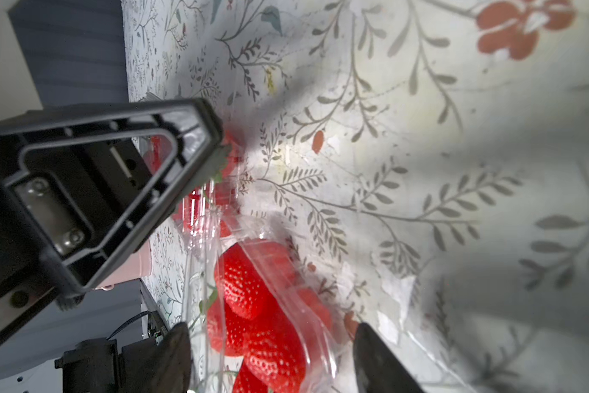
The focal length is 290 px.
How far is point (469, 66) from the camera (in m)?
0.083
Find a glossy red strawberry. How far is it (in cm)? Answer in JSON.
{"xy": [276, 356], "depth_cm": 12.5}
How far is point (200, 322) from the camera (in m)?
0.180
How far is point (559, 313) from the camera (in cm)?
7.0
